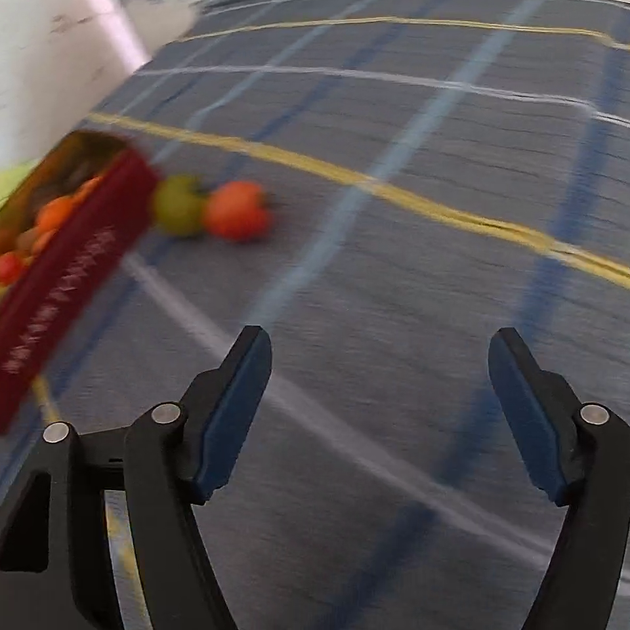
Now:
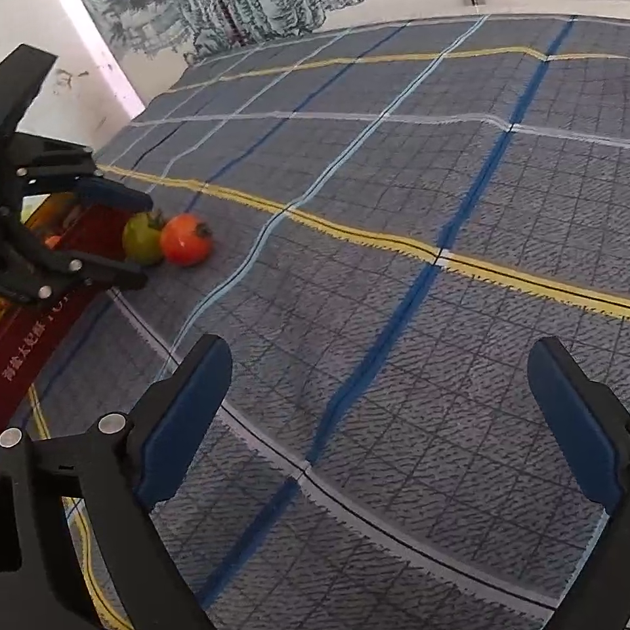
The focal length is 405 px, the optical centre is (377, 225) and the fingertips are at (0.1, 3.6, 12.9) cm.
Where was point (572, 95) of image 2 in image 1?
out of view
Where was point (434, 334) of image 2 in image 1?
[568, 336]
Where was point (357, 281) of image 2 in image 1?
[474, 273]
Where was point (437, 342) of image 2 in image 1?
[573, 346]
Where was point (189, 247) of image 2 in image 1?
[246, 221]
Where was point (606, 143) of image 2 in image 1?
out of view
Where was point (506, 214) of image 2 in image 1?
[615, 209]
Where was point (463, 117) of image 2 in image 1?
[549, 98]
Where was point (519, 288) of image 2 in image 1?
out of view
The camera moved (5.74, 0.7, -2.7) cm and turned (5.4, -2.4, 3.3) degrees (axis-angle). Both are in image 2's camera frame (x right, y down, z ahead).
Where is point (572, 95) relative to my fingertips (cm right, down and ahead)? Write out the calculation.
Match in image 1: out of view, so can't triangulate
Estimated depth ≈ 24.3 cm
Right of the camera ≈ 13.3 cm
Down from the camera ≈ -8.9 cm
From the fingertips = (right, down, depth) - fingertips = (13.3, -8.9, 24.3) - (0.1, 3.6, 12.9) = (13.2, -12.5, 11.4) cm
Between the fingers? no
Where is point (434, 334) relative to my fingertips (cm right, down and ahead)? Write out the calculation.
Match in image 1: (568, 336)
Lens distortion: too large to triangulate
Estimated depth ≈ 15.5 cm
Right of the camera = (x - centre x) × depth / focal length = (434 - 377) × 15.5 / 405 = 2.2 cm
Down from the camera = (y - centre y) × depth / focal length = (334 - 225) × 15.5 / 405 = 4.2 cm
From the fingertips = (right, down, depth) - fingertips = (2.2, 4.2, 15.5) - (0.1, 3.6, 12.9) = (2.1, 0.6, 2.6) cm
Between the fingers? no
